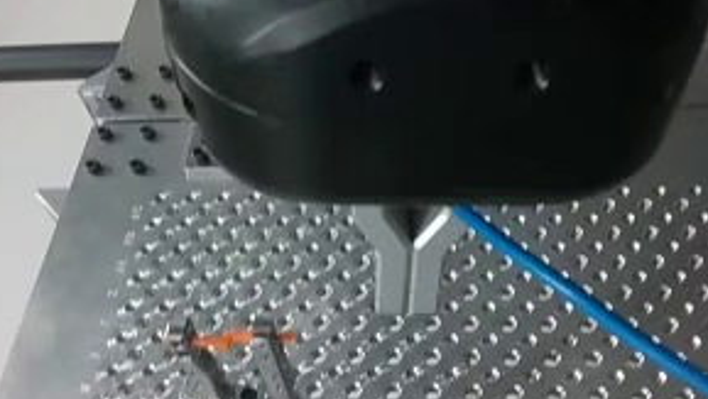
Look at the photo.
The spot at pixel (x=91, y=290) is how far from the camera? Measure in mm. Somewhere near 428 mm.
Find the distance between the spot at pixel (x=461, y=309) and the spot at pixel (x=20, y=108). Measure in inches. It's about 60.3 in.
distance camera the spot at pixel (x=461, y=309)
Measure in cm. The depth is 39.6 cm.
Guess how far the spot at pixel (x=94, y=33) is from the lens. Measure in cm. That's 170.0 cm.
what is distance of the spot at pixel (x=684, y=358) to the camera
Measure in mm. Its depth is about 366 mm.
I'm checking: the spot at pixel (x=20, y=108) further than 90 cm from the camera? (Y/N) Y.
